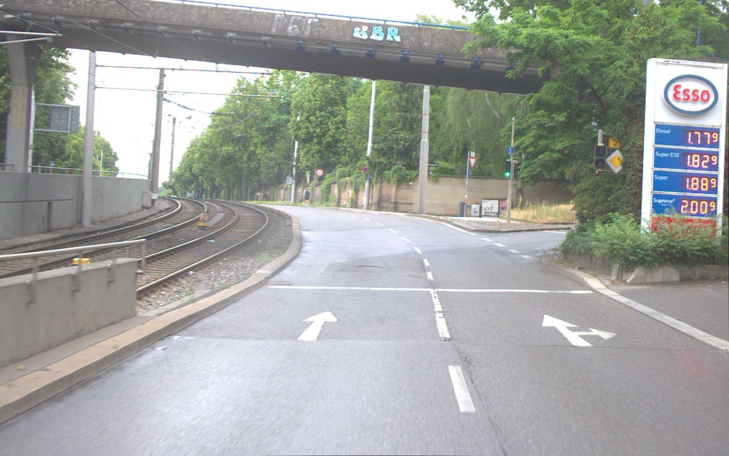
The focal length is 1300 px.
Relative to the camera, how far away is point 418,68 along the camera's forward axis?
125 ft

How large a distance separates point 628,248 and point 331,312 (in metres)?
9.75

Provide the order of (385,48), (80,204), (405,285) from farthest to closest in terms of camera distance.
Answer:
(80,204) → (385,48) → (405,285)

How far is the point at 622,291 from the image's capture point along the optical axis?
973 inches

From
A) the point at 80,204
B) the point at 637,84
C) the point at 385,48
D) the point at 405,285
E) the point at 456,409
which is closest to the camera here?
the point at 456,409

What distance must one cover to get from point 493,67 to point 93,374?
27.0 meters

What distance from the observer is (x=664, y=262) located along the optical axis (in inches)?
1037

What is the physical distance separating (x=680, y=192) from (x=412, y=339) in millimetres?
14076

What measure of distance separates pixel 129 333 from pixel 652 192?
58.8ft

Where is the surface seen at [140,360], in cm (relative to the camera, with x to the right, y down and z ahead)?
(-220, 135, 1290)

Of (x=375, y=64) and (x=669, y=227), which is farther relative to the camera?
(x=375, y=64)

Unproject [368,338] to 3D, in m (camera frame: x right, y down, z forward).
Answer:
(0.07, 1.38, 15.66)

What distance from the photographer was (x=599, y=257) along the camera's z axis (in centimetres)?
3089

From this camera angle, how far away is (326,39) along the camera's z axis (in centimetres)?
3704

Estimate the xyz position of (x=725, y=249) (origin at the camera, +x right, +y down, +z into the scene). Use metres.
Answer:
(7.69, 0.54, 27.50)

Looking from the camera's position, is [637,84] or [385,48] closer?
[637,84]

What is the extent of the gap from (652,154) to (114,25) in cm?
1607

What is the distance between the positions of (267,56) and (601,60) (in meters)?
12.4

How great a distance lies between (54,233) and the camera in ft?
129

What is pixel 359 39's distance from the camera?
36888mm

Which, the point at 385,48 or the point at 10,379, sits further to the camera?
the point at 385,48

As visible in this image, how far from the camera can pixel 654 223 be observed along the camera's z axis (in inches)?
1110

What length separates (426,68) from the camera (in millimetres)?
38014
